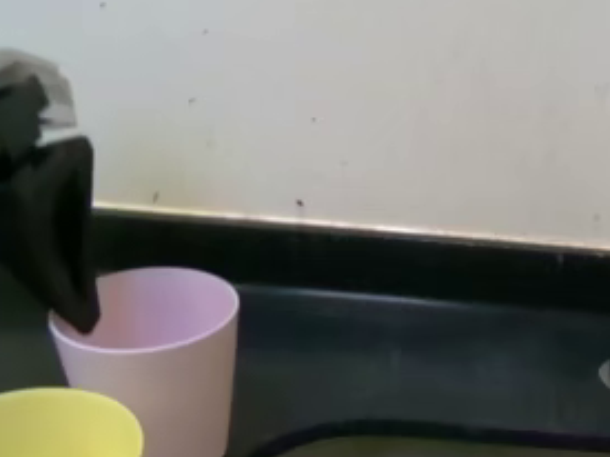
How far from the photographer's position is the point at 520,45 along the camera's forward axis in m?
0.430

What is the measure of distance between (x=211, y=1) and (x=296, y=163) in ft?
0.349

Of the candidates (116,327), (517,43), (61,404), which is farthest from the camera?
(517,43)

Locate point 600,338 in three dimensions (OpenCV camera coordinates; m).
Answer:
(0.184, 0.068, 0.428)

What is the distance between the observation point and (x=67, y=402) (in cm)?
27.2

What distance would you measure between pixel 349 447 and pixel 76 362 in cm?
14.0

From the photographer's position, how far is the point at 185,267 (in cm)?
50.6

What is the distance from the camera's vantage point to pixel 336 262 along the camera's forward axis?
0.484 m

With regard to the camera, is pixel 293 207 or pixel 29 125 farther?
pixel 293 207

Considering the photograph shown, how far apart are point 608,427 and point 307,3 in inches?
11.66

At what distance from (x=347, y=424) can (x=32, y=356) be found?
0.185 metres

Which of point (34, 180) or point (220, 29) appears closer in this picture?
point (34, 180)

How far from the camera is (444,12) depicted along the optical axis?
0.432 m

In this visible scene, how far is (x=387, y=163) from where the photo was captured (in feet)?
1.542

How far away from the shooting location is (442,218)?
475 mm

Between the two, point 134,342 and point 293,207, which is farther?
point 293,207

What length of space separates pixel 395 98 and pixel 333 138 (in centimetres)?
4.7

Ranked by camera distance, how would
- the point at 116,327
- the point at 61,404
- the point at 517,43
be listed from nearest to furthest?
the point at 61,404 → the point at 116,327 → the point at 517,43

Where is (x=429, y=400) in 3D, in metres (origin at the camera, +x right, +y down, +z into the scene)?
(0.066, 0.092, 0.378)

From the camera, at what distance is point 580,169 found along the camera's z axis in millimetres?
446

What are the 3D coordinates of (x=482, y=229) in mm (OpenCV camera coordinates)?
(118, 0, 472)

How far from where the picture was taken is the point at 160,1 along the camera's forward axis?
464 mm

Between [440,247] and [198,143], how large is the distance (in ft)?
0.553
